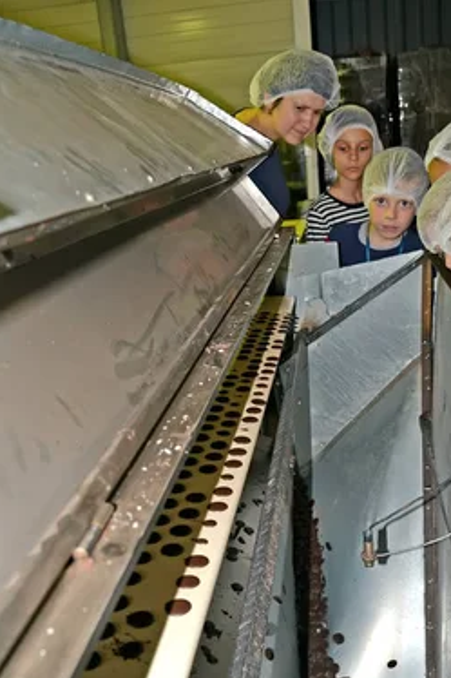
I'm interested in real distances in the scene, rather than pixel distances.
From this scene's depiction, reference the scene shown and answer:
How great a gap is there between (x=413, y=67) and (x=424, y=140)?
0.48 metres

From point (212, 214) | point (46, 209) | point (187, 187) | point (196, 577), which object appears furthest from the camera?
point (212, 214)

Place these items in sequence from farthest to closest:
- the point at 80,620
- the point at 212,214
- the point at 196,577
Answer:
1. the point at 212,214
2. the point at 196,577
3. the point at 80,620

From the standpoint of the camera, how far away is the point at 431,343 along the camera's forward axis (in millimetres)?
2313

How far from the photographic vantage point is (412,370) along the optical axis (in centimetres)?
244

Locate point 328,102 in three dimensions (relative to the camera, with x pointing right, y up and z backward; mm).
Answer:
(402, 905, -2534)

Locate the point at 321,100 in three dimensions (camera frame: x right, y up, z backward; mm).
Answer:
(359, 875, -2433)

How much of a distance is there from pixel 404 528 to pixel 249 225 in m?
1.15

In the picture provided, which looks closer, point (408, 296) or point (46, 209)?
point (46, 209)

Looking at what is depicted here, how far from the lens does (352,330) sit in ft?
8.07

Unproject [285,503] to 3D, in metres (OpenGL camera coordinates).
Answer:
(0.13, -0.37, -1.39)

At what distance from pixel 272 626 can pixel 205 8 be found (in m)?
4.70

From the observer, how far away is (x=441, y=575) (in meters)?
1.87

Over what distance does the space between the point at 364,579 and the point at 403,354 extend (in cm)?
88

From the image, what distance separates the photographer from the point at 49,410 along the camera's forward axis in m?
0.69

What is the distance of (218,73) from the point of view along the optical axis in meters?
4.97

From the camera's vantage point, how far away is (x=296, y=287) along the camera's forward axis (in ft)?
8.73

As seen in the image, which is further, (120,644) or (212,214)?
(212,214)

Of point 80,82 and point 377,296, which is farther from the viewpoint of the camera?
point 377,296

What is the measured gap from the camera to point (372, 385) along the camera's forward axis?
2.47m

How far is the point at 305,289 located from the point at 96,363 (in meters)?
1.90

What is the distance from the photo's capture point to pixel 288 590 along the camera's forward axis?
1.49 m

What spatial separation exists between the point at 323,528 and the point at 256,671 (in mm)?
1417
